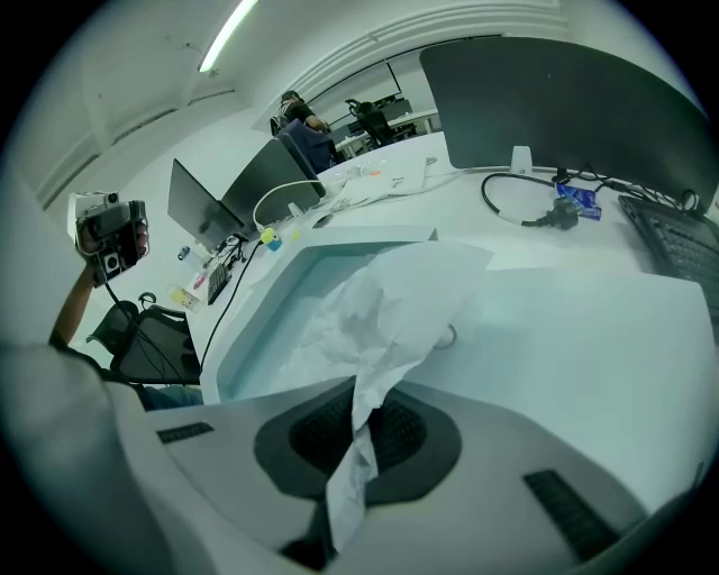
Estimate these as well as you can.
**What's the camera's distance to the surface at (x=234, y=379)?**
approximately 0.207 meters

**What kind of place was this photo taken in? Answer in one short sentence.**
It was taken in an office with white desks.

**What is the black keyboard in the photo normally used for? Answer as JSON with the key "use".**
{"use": "typing on a computer"}

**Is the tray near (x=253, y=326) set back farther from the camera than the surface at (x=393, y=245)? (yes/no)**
yes

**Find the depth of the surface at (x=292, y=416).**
approximately 0.061 meters

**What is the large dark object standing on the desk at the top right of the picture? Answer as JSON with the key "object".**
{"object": "computer monitor"}

